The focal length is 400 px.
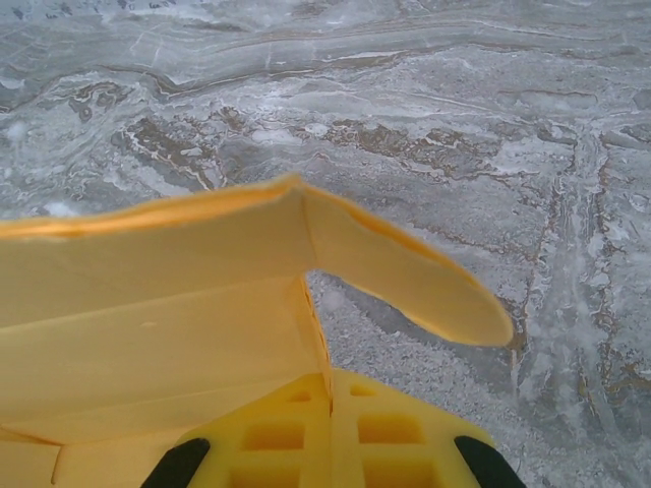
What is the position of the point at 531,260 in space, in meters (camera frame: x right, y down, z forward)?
(0.117, 0.009, 0.226)

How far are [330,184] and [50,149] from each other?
22.5 centimetres

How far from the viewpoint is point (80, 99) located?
1.104 feet

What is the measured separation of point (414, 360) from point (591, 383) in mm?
85

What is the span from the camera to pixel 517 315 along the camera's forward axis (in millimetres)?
211

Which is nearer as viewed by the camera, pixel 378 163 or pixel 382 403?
pixel 382 403

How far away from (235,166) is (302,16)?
187 mm

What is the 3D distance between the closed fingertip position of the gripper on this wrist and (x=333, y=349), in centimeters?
11.9

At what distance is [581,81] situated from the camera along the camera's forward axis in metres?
0.30

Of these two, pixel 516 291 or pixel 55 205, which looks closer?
pixel 516 291

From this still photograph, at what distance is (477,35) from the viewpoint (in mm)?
335

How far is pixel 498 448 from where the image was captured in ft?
0.59

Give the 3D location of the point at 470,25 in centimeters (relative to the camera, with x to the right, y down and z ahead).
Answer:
(12.5, -19.0, 34.3)

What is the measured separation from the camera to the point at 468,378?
0.647 feet

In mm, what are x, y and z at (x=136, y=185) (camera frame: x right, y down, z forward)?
(-135, -42, 281)

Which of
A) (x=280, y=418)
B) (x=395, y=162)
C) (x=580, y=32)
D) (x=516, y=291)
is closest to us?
(x=280, y=418)

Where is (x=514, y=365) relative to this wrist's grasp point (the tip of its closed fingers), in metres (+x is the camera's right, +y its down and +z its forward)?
(0.093, 0.025, 0.105)

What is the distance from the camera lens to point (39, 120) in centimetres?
32.7

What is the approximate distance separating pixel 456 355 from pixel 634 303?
100 millimetres

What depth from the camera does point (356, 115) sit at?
298 millimetres

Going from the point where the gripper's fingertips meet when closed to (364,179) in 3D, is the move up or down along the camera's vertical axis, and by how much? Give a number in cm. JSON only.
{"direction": "up", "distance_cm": 7.9}

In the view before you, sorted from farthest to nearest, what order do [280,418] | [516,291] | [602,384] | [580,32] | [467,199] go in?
[580,32]
[467,199]
[516,291]
[602,384]
[280,418]

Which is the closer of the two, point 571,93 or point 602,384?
point 602,384

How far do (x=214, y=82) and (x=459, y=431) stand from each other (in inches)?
13.21

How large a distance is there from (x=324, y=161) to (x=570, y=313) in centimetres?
17.5

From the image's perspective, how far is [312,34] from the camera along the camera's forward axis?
0.36 m

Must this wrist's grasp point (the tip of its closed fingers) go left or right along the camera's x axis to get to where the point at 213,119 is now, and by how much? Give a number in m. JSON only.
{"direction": "left", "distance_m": 0.090}
